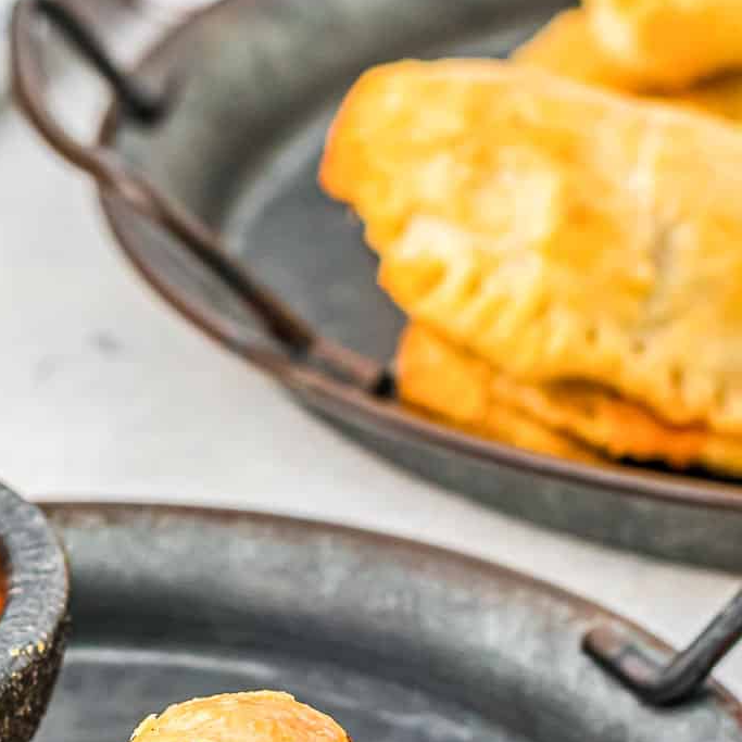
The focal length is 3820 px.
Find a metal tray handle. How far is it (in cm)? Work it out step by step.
Pixel: (158, 203)
Endpoints: (13, 8), (369, 394)
Size in the image = √((369 − 13)² + (394 − 8)²) = 525 px
Physical size ≈ 10.8 cm
Distance from the camera = focal length × physical size ÷ size in the image = 3820 × 10.8 ÷ 525 = 78.6 cm
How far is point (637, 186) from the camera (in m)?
0.75
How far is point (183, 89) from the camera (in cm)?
90.4
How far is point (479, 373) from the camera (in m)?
0.76
